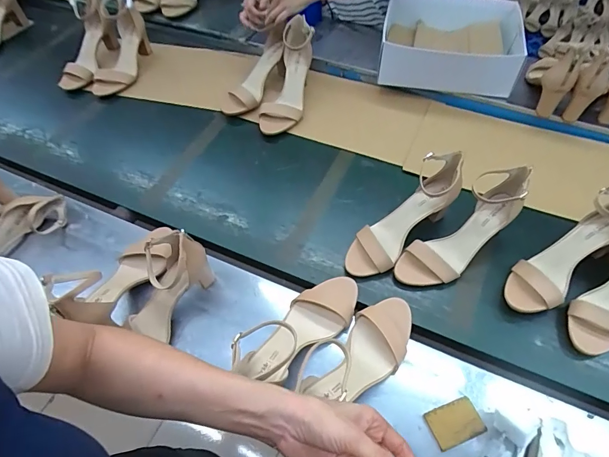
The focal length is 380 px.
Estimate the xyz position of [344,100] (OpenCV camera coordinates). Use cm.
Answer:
(10.7, -33.5, 102.1)

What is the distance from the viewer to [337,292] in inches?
24.33

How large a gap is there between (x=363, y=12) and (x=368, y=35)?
6.6 centimetres

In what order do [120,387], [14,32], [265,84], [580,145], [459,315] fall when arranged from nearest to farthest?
[120,387] → [459,315] → [580,145] → [265,84] → [14,32]

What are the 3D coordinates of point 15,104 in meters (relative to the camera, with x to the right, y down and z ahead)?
(-0.860, -0.366, 1.181)

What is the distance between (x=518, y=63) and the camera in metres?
0.893

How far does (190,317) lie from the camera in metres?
0.649

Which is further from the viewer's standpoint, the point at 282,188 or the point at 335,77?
the point at 335,77

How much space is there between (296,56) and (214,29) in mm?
381

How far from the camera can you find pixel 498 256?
2.364ft

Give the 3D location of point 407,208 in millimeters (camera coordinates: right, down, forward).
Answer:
(201, -37, 731)

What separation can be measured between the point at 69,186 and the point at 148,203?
0.203 metres

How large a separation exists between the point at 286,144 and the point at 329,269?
0.368m

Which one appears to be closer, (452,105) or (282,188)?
(282,188)

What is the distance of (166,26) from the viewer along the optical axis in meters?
1.267

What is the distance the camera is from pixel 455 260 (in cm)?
70.2

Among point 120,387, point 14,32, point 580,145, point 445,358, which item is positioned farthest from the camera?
point 14,32

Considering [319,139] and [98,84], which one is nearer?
[319,139]

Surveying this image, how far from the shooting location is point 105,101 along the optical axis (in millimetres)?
1120

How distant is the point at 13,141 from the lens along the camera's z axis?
1051 millimetres

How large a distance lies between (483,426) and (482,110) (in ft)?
2.487

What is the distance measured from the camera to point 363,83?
1061 millimetres

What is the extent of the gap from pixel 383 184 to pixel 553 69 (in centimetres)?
45.1
